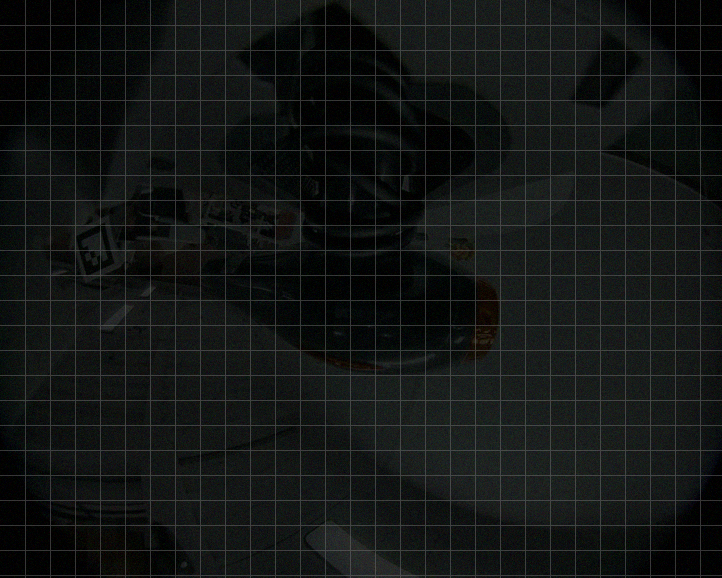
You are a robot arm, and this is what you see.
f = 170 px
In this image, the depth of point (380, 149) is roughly 62mm.
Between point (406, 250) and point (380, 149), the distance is 50mm.
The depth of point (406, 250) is 86mm.
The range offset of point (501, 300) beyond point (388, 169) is 529mm.
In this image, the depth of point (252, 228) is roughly 3536mm.
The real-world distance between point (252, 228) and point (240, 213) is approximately 445mm.
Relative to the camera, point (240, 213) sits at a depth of 3316mm.
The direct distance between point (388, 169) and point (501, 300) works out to 790mm.
